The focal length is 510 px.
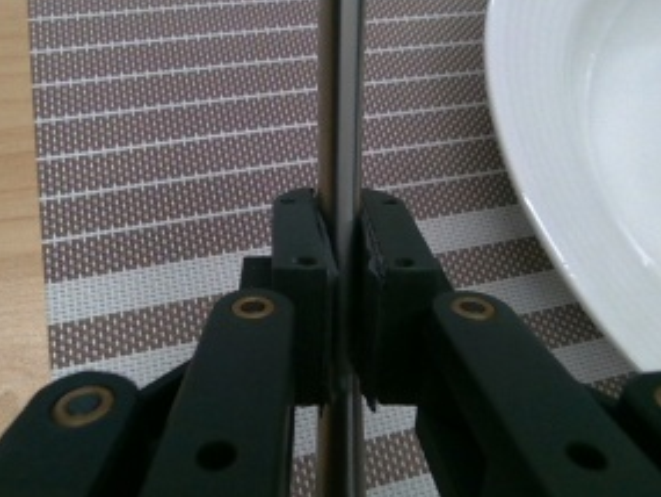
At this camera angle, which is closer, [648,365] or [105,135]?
[648,365]

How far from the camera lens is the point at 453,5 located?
0.615 feet

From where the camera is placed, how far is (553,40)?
0.148 m

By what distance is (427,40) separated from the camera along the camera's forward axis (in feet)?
0.591

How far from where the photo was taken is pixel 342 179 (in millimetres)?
92

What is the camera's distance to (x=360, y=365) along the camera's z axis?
0.295 ft

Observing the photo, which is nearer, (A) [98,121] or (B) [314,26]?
(A) [98,121]

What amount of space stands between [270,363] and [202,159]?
0.336 feet

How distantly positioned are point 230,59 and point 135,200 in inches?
2.28

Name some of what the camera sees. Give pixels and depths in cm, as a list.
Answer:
- striped placemat [184,101]: 15.6 cm
- slim silver utensil [344,80]: 8.7 cm
- white plate [648,135]: 17.4 cm

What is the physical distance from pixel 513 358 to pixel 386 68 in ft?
0.433

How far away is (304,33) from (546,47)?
3.02 inches

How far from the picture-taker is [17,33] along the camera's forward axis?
153 mm

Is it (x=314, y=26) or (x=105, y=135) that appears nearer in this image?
(x=105, y=135)

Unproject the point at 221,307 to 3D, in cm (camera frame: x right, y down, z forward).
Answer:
(-1.6, 0.9, 7.3)

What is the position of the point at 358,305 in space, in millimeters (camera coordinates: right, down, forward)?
(5, 10, 93)

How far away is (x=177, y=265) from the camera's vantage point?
139mm

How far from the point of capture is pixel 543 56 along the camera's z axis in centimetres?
14.4
